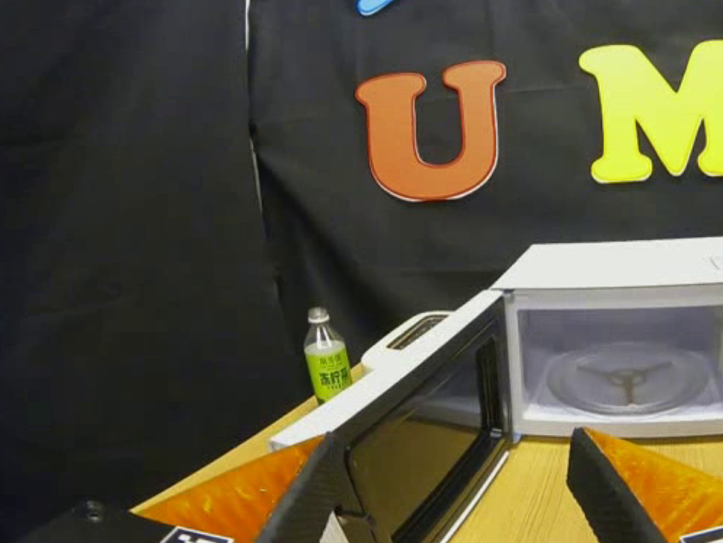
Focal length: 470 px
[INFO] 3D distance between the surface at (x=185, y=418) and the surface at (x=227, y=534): 35.9in
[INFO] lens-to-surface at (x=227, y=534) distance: 3.5in
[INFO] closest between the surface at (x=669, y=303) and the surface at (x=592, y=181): The surface at (x=669, y=303)
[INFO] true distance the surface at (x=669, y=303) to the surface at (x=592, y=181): 16.3in
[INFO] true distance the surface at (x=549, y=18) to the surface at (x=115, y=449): 50.1in
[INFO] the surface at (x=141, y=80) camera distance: 30.5in
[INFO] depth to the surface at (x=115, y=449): 31.5in
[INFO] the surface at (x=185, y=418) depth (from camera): 34.8in
